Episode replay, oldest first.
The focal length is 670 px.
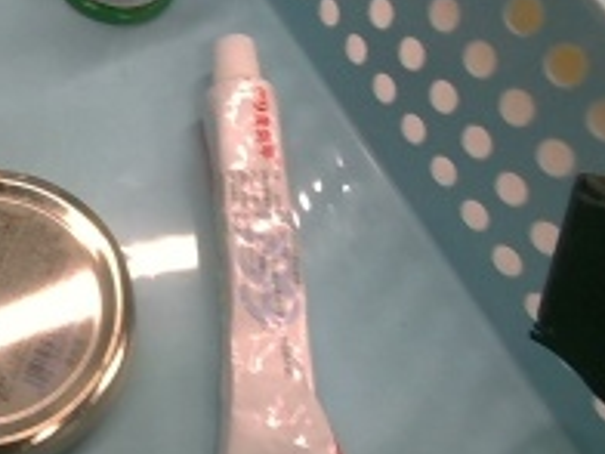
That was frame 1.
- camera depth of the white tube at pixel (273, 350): 16.6 centimetres
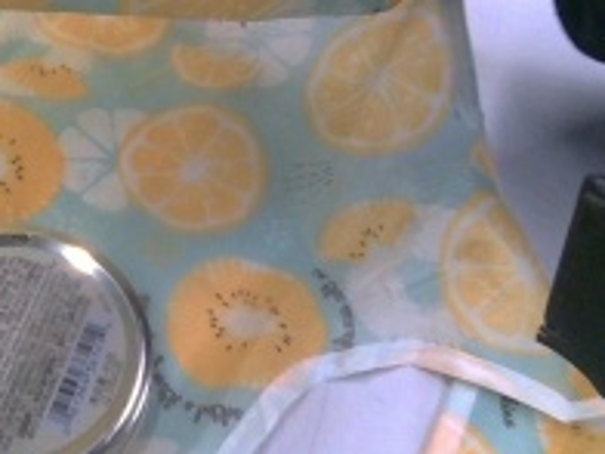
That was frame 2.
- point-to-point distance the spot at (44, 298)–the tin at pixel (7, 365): 2.0 centimetres
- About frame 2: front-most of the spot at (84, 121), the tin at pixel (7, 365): The tin at pixel (7, 365)
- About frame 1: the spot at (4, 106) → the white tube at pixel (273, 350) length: 10.5 centimetres
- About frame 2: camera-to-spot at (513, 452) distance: 20.1 centimetres
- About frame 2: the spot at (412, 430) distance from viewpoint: 19.6 centimetres
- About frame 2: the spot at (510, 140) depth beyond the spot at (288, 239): 6.9 centimetres
